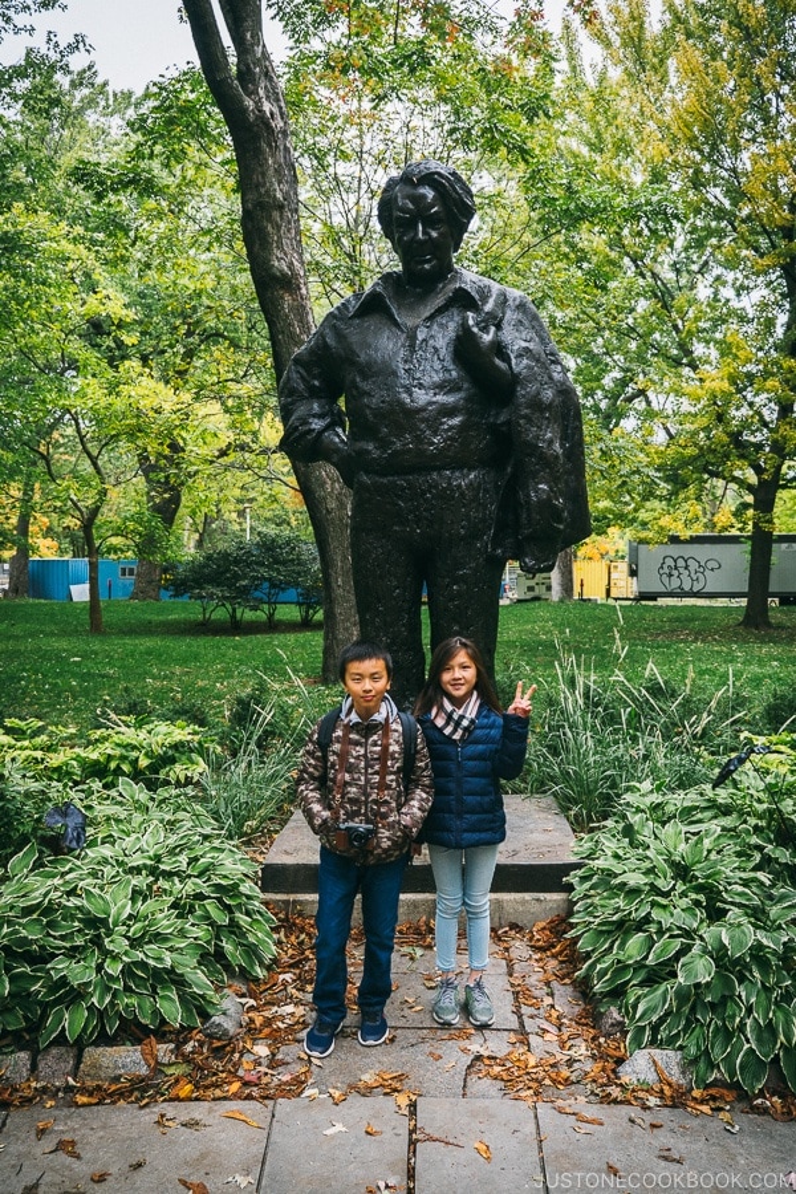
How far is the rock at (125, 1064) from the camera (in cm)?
313.3
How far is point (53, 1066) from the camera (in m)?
3.13
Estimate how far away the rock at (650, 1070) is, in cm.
306.4
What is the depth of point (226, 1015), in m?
3.37
